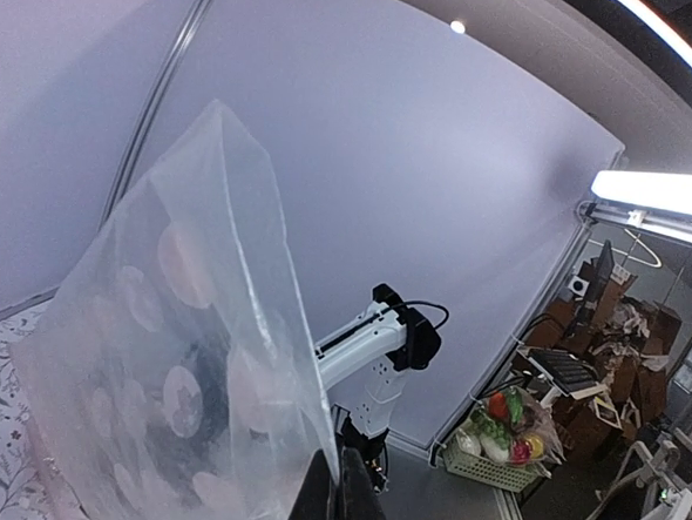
- line length the surface at (523,379) to the surface at (563,495): 2.25 meters
- direct distance the surface at (603,52)–the surface at (40,222): 2.96 meters
- the surface at (630,441) behind the surface at (523,379) (depth): 2.31 meters
- distance from camera to the surface at (273,69): 0.82 meters
